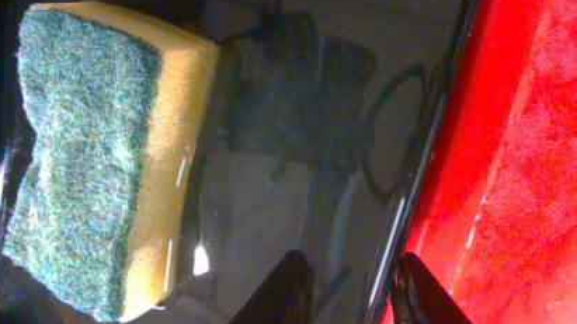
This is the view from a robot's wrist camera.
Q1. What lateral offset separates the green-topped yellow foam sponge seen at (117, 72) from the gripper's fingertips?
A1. 64 millimetres left

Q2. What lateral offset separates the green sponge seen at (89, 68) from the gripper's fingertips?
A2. 74 millimetres left

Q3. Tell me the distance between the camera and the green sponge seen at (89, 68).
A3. roughly 129 millimetres

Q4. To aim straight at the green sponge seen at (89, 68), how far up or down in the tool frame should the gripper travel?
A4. 28 millimetres up

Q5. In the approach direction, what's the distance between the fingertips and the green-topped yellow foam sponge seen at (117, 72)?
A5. roughly 46 millimetres

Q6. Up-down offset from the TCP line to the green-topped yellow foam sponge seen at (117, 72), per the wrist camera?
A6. 28 millimetres up

